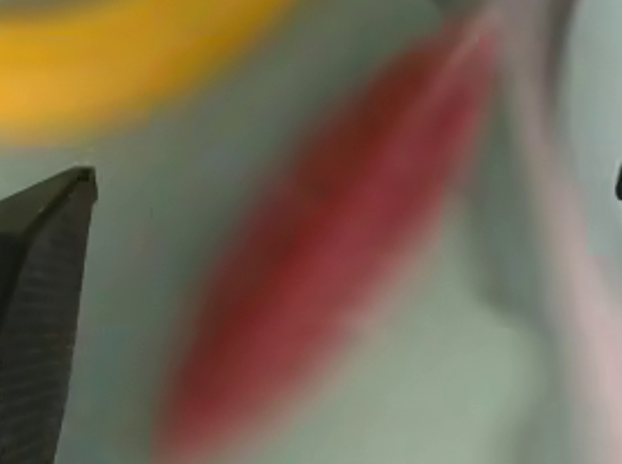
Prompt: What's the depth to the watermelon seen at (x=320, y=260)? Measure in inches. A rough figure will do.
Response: Somewhere near 9 inches.

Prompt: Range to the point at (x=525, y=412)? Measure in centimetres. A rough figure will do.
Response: Around 26 centimetres.

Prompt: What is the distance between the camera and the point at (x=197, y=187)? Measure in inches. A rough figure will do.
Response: Estimated at 10 inches.

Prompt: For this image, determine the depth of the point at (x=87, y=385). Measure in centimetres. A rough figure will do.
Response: About 26 centimetres.

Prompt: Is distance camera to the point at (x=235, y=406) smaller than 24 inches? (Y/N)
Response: Y.

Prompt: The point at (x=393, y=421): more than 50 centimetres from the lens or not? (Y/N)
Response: N.

